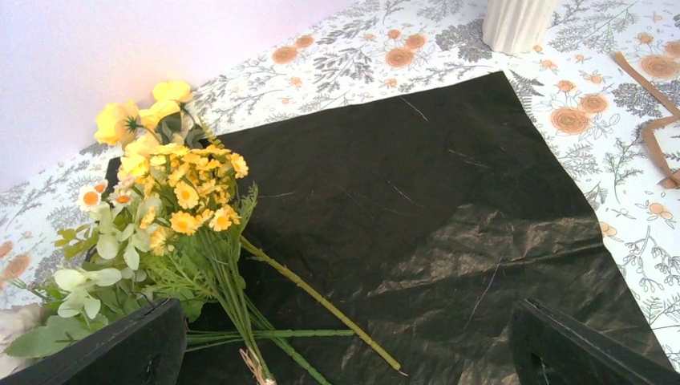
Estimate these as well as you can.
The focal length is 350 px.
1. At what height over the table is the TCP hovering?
0.250 m.
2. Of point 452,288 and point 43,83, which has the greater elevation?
Point 43,83.
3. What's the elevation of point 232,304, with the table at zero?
0.059 m.
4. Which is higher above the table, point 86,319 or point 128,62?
Point 86,319.
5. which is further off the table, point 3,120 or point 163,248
Point 163,248.
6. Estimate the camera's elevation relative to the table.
0.349 m.
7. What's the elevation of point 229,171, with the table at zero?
0.101 m.
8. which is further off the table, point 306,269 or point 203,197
Point 203,197.
